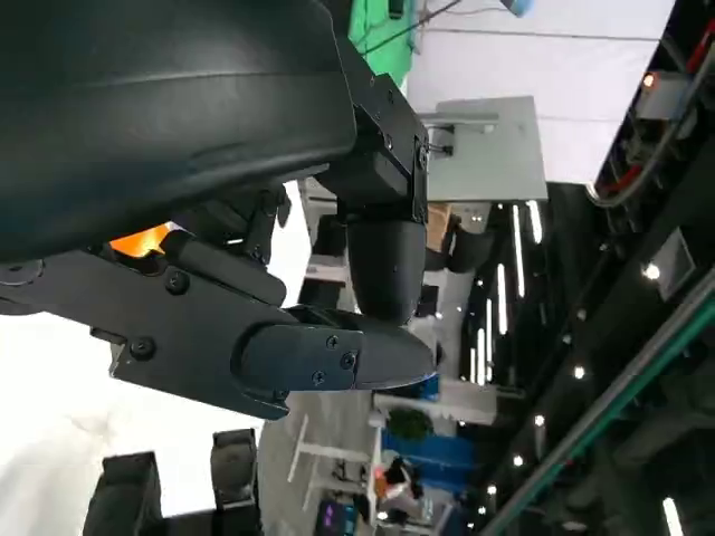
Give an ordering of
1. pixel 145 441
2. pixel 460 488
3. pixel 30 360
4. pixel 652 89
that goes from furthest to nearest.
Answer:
pixel 460 488 → pixel 652 89 → pixel 145 441 → pixel 30 360

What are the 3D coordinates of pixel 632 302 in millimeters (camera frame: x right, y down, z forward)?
(2157, 261, 3492)

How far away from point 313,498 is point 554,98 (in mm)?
4382

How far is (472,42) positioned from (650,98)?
8.787 ft

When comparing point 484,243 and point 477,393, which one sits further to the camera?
point 477,393

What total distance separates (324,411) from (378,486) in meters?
0.937

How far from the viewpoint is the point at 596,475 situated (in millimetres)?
3883

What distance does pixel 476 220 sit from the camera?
5.858 m

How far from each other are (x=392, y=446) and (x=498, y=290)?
104.00 inches

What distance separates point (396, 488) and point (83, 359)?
13.783 ft

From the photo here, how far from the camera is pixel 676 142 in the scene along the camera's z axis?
3585mm

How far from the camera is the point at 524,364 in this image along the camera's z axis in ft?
19.349

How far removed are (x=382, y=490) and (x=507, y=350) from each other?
287.5 cm

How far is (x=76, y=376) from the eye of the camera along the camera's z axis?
0.297m

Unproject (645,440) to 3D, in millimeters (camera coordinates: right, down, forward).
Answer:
(2151, 1310, 3319)

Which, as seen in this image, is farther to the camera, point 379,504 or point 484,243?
point 379,504

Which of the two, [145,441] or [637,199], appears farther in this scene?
[637,199]

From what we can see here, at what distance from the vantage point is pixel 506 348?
5.947 metres

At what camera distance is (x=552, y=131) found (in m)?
2.198

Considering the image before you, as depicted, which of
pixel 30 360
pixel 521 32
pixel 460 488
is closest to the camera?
pixel 30 360

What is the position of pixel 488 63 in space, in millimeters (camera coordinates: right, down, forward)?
(579, -958, 2017)

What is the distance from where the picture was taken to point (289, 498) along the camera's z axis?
149.30 inches

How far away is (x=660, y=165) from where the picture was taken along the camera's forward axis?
12.155 feet
